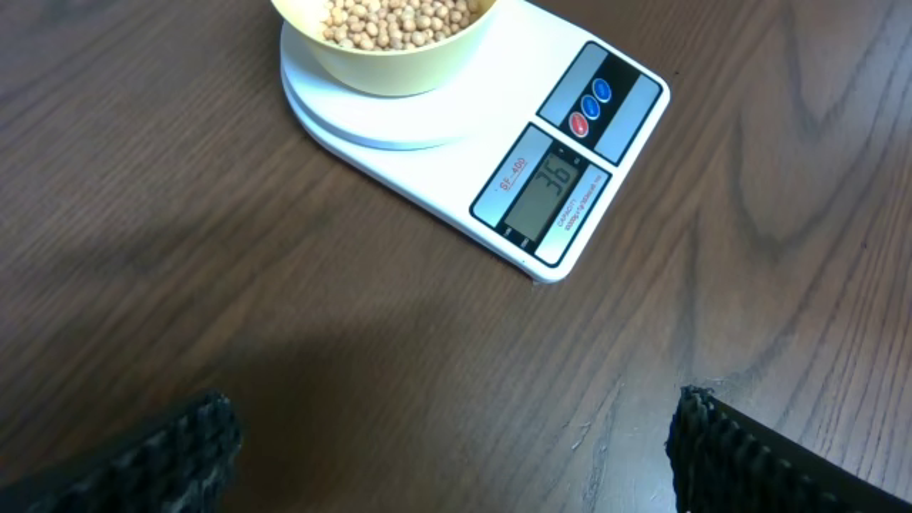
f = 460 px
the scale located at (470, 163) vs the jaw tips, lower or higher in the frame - higher
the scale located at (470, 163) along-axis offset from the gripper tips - 176 mm
